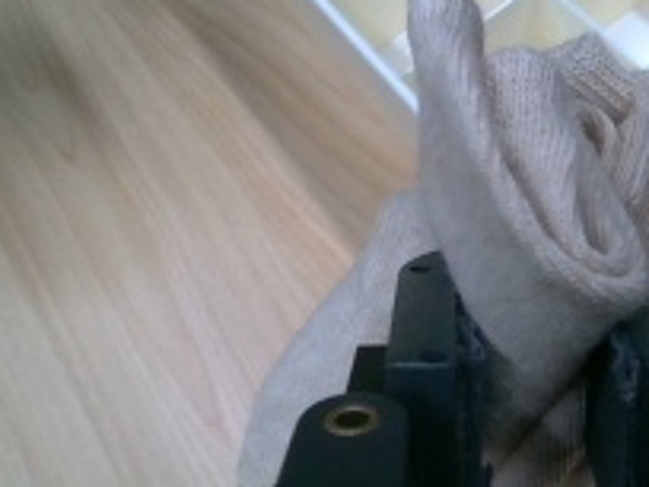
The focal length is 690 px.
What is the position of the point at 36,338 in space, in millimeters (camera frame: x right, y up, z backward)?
(-108, -37, -290)

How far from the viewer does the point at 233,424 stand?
0.247 meters

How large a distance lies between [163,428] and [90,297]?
6.5 cm

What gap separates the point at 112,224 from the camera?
30.1 centimetres

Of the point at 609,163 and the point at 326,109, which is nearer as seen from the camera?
the point at 609,163

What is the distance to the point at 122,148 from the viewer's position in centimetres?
31.7

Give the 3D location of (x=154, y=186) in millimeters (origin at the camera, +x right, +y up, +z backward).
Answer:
(-68, 23, -303)

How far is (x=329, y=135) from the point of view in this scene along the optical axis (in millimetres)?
284

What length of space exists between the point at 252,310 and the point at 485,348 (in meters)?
0.186

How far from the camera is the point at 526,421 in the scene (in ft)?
0.284

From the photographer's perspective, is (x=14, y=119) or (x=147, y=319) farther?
(x=14, y=119)

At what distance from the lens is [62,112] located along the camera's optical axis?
33.8 centimetres

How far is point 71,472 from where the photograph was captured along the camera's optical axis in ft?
0.857

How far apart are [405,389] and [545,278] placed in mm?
19

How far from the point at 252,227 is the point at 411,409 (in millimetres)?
211

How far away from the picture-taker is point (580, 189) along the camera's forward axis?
0.248 ft

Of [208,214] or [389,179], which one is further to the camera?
[208,214]

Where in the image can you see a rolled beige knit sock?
[548, 195]
